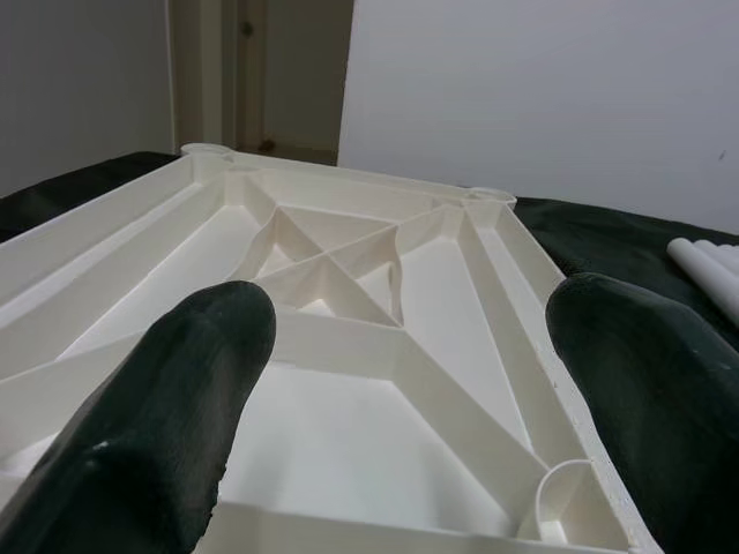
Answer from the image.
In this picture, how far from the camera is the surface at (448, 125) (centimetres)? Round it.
65 centimetres
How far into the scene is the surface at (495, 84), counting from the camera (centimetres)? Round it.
62 centimetres
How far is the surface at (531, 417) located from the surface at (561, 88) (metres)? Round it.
0.53 metres
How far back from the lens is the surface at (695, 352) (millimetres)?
64 millimetres
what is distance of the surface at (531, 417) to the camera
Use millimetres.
237 millimetres
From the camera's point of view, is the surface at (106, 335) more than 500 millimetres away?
no
